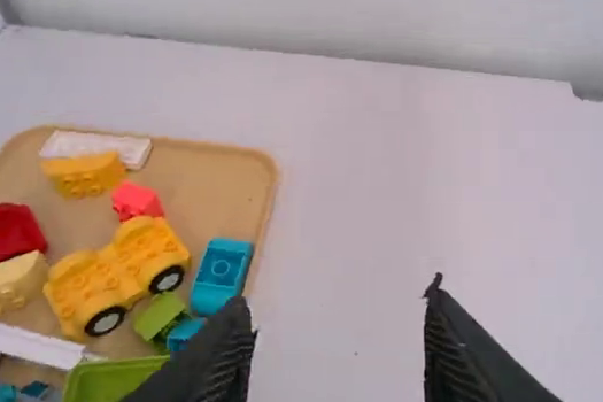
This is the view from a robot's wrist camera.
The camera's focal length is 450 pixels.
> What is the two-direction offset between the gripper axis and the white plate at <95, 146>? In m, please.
0.232 m to the left / 0.110 m down
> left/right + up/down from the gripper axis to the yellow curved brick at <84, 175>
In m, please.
0.219 m to the left / 0.115 m down
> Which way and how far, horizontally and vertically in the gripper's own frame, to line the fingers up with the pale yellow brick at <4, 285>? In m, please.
0.237 m to the left / 0.151 m down
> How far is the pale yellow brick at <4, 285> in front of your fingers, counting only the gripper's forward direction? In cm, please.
17.3 cm
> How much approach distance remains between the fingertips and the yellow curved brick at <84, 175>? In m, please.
0.269 m
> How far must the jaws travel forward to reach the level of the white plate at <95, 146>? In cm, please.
31.9 cm
